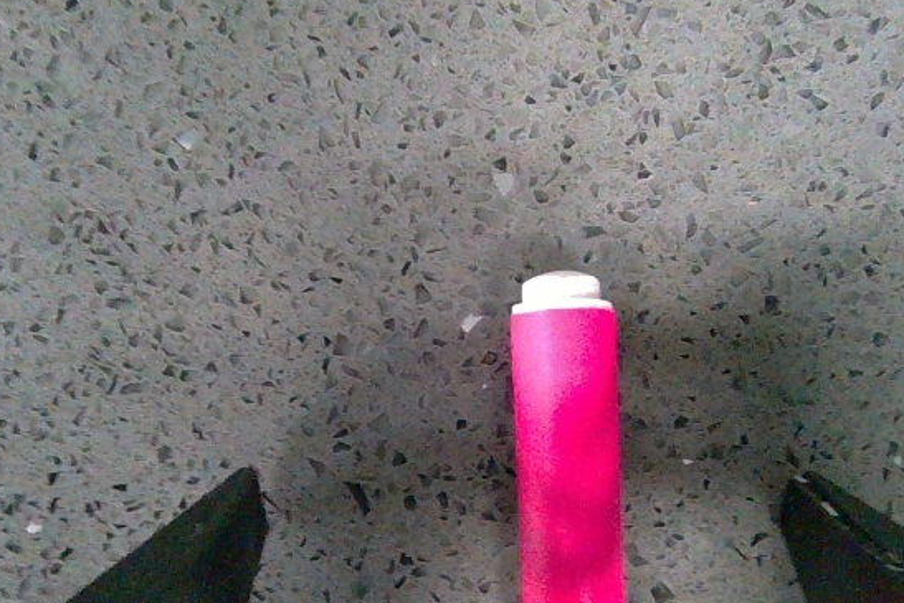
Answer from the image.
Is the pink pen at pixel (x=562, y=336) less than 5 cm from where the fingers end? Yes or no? yes
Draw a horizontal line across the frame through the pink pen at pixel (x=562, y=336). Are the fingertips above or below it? below
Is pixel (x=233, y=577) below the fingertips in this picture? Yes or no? yes
